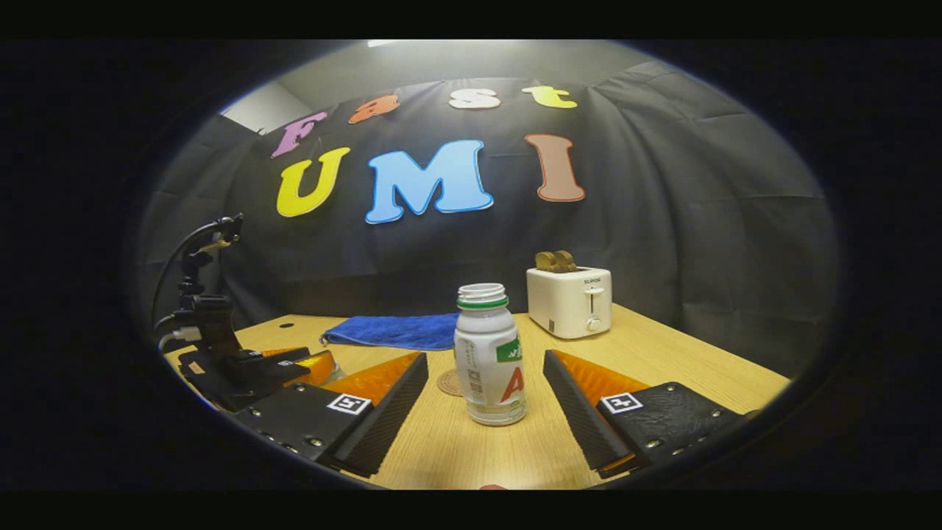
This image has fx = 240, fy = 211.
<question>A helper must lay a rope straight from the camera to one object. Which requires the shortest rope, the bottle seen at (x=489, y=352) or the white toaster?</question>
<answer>the bottle</answer>
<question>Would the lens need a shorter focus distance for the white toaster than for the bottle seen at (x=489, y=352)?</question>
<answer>no</answer>
